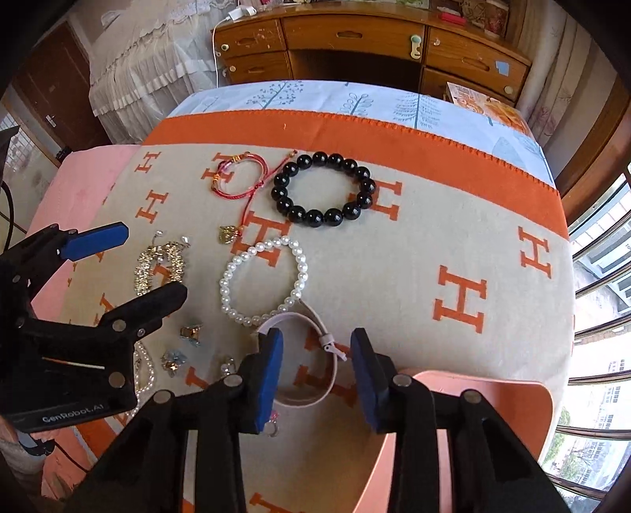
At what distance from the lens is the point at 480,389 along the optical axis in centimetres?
13.5

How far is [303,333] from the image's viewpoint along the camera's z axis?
172 mm

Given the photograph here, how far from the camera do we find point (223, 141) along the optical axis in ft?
0.869

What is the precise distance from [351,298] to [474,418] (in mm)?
129

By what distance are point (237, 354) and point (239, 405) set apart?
111 mm

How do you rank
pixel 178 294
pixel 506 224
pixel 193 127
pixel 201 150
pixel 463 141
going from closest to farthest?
pixel 178 294
pixel 506 224
pixel 463 141
pixel 201 150
pixel 193 127

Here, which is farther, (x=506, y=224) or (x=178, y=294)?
(x=506, y=224)

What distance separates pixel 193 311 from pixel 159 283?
5.7 cm

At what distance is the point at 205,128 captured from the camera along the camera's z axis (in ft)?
0.943

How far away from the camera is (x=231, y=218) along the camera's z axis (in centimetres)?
21.7

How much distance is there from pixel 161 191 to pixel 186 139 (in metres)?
0.102

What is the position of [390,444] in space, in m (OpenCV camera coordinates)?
(0.052, 0.122, 0.133)

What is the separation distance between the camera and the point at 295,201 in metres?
0.213

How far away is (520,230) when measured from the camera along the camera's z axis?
174 millimetres

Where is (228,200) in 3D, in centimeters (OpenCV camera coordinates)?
(-8.9, -7.2, 22.5)

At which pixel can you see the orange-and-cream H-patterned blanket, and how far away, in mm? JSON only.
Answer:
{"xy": [473, 245], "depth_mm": 177}

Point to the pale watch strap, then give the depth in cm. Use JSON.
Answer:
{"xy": [303, 355], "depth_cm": 16.7}

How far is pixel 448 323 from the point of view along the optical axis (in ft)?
0.524

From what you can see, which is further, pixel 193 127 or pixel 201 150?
pixel 193 127
